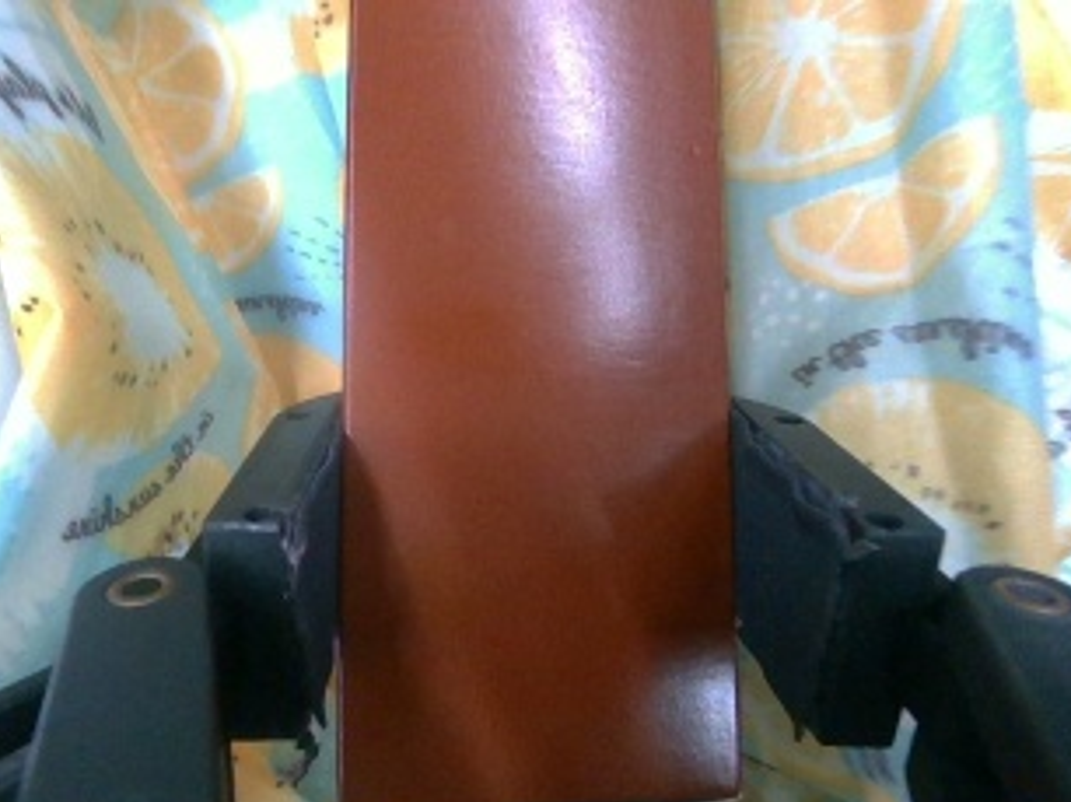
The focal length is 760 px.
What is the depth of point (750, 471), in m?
0.09
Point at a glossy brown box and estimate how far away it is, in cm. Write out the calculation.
Location: (537, 663)
Endpoints: (348, 408), (726, 408)
Apparent size = 726 - 348 = 378 px
Real size ~ 4.6 cm
Distance from the camera = focal length * real size / apparent size = 760 * 4.6 / 378 = 9.2 cm
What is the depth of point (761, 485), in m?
0.09
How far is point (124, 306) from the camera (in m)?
0.10
